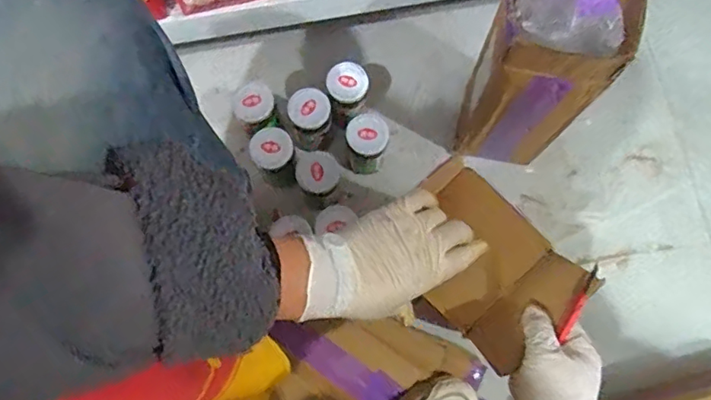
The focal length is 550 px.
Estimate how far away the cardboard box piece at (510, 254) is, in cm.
51.9
